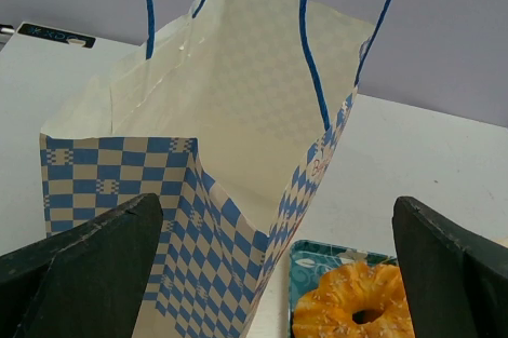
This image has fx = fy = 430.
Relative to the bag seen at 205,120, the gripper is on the right.
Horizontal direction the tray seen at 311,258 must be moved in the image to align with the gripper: left.
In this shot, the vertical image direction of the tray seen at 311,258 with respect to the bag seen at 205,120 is down.
